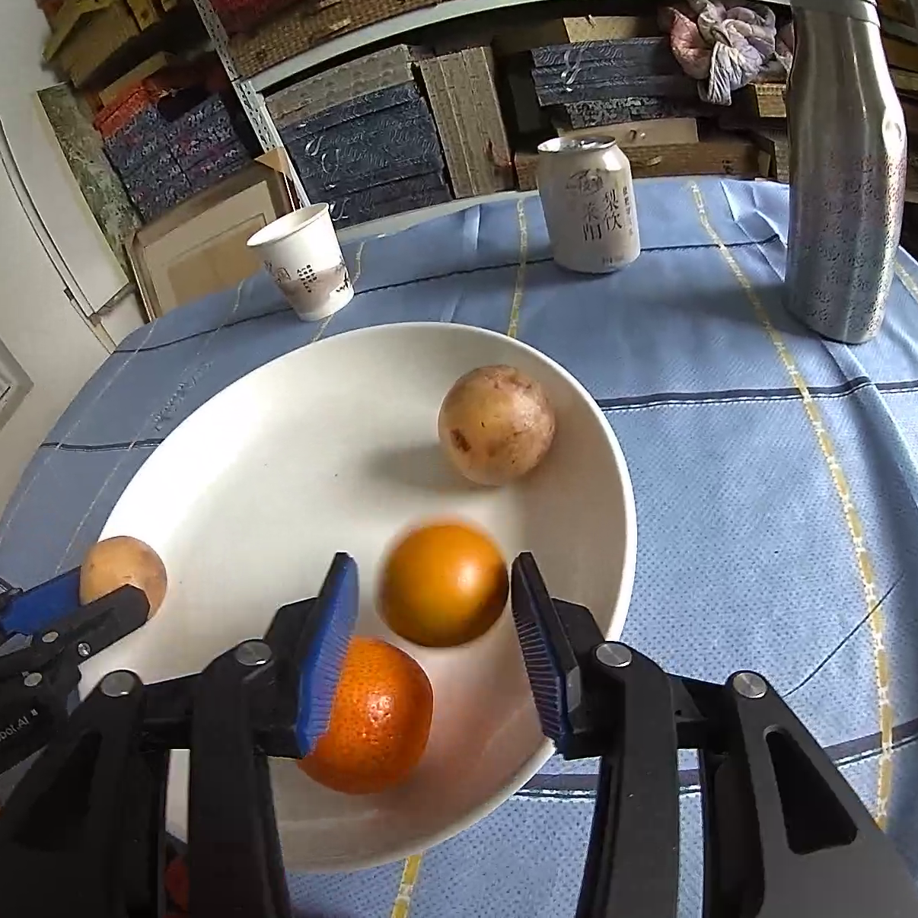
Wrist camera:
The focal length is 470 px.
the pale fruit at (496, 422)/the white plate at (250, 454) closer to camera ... pale fruit
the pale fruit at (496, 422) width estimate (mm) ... 43
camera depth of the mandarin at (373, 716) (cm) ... 10
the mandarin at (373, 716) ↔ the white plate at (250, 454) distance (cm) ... 19
